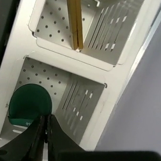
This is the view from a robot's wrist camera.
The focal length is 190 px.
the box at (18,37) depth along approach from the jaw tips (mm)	42
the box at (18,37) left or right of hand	left
